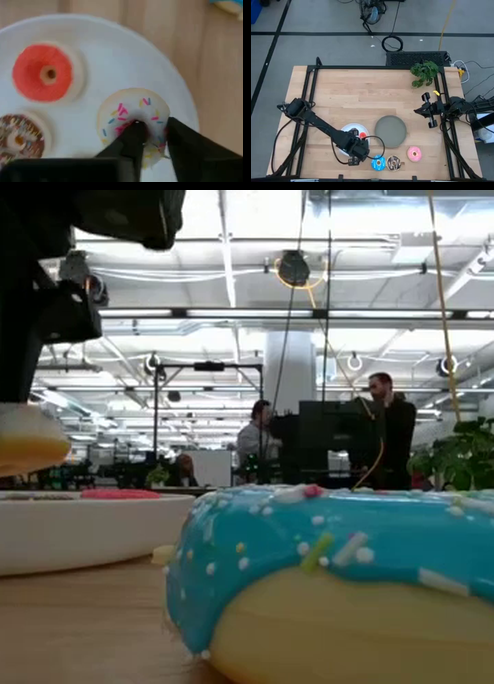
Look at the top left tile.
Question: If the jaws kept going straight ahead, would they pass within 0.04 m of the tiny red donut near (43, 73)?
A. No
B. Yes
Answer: A. No

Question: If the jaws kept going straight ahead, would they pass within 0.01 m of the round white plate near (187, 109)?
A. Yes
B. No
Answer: B. No

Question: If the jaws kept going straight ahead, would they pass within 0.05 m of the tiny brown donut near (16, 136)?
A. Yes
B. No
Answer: B. No

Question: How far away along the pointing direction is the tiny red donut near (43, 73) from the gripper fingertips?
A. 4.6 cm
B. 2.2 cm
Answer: B. 2.2 cm

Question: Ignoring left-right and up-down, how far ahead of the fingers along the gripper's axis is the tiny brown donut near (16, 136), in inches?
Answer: 0.4 in

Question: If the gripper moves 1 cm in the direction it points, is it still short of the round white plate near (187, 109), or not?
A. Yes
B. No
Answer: A. Yes

